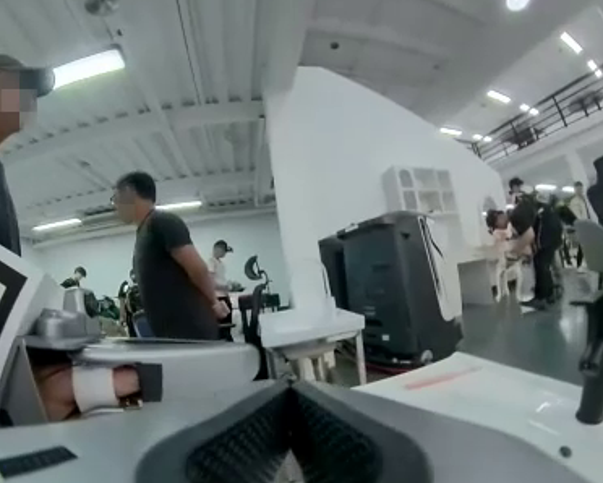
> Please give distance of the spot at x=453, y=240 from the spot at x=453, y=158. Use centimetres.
145.6 centimetres
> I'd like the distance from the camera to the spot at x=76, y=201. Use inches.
130.2 inches
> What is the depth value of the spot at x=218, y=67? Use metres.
1.860 metres
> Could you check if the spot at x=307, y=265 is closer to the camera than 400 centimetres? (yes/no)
yes
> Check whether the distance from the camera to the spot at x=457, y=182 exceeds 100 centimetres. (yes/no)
yes
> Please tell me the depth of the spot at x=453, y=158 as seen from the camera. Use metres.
3.429 metres
